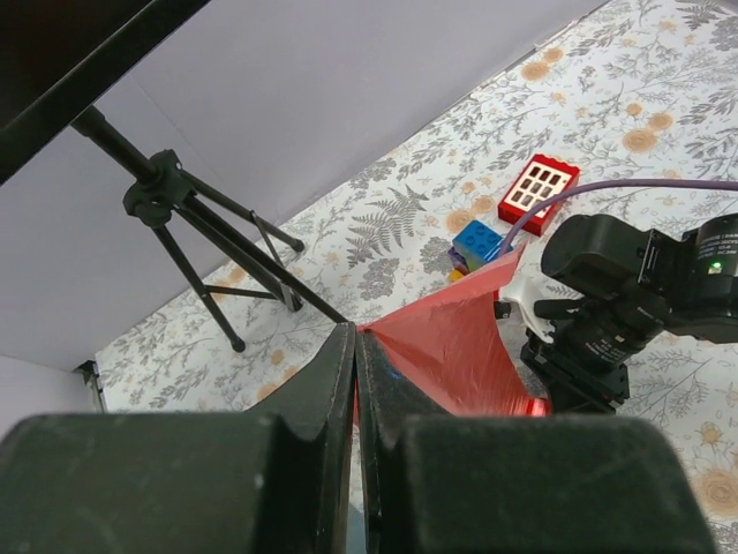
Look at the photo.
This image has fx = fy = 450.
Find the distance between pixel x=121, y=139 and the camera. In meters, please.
0.343

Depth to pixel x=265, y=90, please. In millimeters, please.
566

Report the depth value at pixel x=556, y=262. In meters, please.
0.369

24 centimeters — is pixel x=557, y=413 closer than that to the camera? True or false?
False

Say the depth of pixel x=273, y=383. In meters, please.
0.625

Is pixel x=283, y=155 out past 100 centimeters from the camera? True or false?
False

